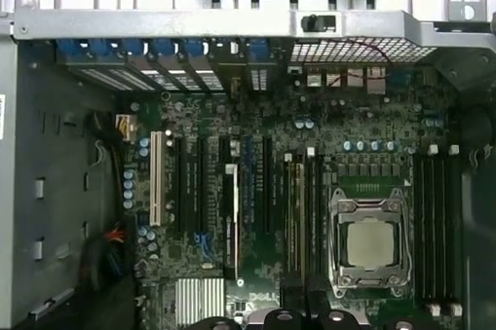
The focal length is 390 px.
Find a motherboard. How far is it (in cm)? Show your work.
Location: (322, 175)
Opposite edges: (126, 210), (458, 194)
Span in the image = sqrt((458 - 126)^2 + (210 - 194)^2) = 332 px
Real span ≈ 31.5 cm
Distance = focal length * real span / span in the image = 390 * 31.5 / 332 = 37.0 cm
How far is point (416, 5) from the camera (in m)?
0.398
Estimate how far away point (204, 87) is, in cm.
34.8
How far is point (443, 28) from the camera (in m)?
0.243
